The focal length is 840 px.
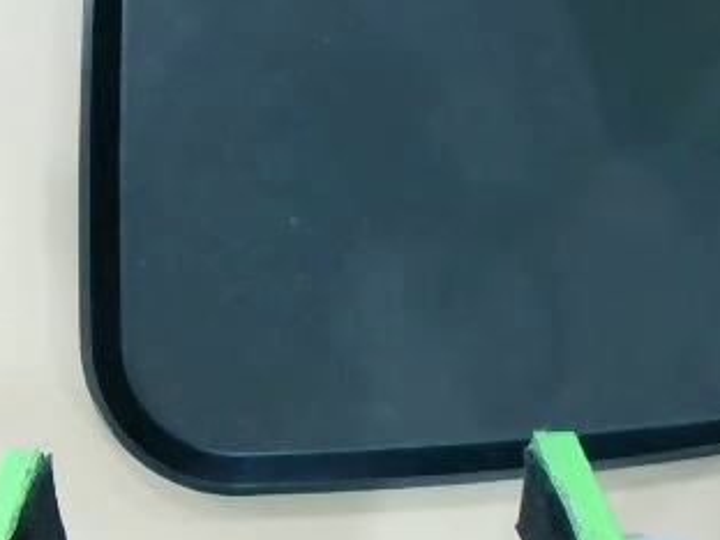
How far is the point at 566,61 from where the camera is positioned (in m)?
0.35

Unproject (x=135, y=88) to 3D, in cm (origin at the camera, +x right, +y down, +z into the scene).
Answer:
(-9.1, -7.4, 32.6)

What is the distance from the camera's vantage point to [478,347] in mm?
336

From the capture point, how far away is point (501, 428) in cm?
33.5

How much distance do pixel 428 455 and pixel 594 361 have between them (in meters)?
0.08

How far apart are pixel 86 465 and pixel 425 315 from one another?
0.15 metres

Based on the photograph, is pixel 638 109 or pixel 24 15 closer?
pixel 24 15

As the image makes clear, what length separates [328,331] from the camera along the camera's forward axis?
1.077 feet

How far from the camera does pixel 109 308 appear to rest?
0.31 m

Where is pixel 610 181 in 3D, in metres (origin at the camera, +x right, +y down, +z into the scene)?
(0.109, -0.038, 0.351)

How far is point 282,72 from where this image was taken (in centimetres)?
33.5

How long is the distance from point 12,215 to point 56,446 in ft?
0.31

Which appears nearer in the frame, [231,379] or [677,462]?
[231,379]

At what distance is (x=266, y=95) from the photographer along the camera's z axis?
1.093 feet

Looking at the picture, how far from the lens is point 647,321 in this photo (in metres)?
0.35

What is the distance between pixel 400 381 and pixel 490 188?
8.8 centimetres

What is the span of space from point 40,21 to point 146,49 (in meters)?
0.05

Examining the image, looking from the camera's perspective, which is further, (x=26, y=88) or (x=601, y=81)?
(x=601, y=81)

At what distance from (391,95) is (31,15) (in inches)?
6.20

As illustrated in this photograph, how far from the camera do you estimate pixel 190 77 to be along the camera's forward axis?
0.33 m

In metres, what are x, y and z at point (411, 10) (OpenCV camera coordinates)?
(0.023, -0.111, 0.346)
